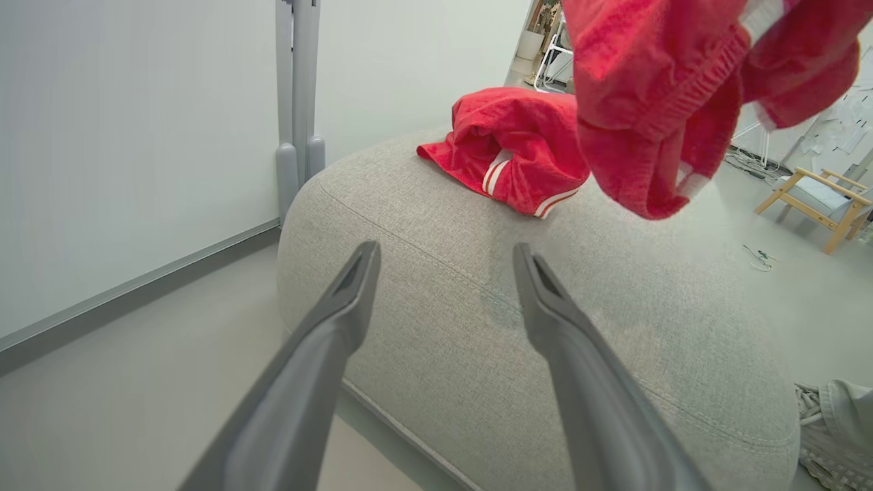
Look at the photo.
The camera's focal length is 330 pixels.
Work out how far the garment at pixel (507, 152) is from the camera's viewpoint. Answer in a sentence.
The distance between the lens and the garment at pixel (507, 152) is 36.2 centimeters.
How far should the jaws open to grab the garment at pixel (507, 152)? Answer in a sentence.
The garment at pixel (507, 152) is approximately 11.3 centimeters in width.
